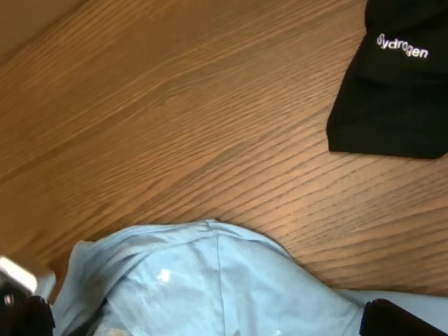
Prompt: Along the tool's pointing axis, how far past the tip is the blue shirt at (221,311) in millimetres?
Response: 217 millimeters

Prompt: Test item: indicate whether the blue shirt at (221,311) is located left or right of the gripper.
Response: right

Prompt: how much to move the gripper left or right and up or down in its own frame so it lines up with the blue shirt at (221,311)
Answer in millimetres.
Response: right by 14 millimeters, then down by 205 millimeters

